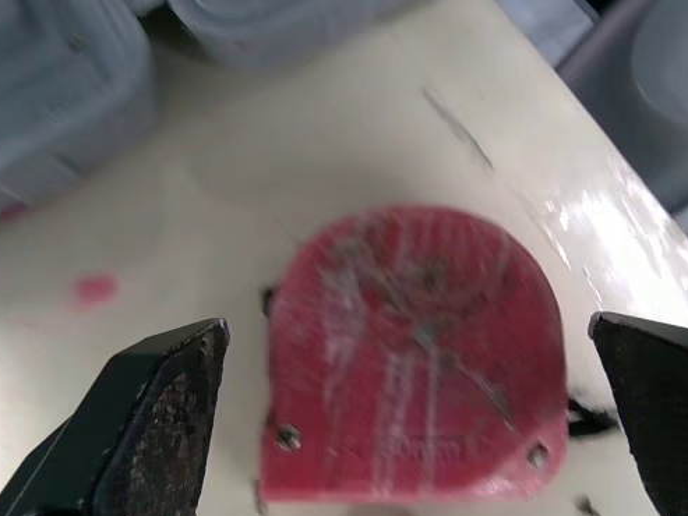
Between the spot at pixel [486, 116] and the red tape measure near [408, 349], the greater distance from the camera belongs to the spot at pixel [486, 116].
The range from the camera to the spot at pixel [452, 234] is 10.0 cm.
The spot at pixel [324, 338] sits 9.5 cm from the camera.
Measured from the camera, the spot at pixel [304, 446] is 9.0 cm away.
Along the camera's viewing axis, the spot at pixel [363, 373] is 9.3 cm out.
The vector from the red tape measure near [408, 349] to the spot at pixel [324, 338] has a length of 1.5 cm.
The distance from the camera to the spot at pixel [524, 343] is 9.4 cm.
